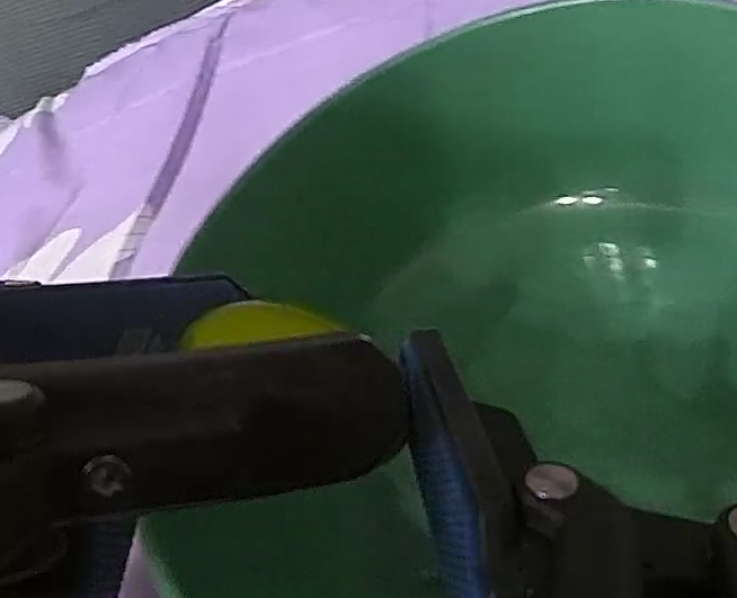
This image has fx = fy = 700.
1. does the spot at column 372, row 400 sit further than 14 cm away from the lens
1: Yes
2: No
2
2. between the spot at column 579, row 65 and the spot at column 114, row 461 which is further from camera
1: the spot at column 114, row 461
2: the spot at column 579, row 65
2
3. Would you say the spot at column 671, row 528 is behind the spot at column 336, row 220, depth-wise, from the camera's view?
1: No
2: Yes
1
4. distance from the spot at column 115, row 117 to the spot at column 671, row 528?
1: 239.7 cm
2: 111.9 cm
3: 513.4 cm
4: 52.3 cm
4
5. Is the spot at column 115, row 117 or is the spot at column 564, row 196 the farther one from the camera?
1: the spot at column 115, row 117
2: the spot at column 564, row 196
1
